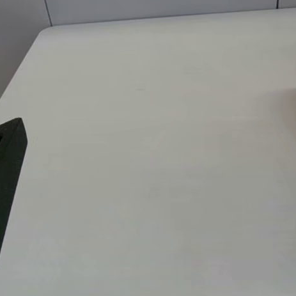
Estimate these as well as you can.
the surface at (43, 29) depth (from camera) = 0.724 meters
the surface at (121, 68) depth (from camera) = 0.584 meters
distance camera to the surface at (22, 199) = 0.409 meters
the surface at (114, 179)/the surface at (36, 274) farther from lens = the surface at (114, 179)
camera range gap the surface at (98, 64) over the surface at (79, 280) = 0.266 meters
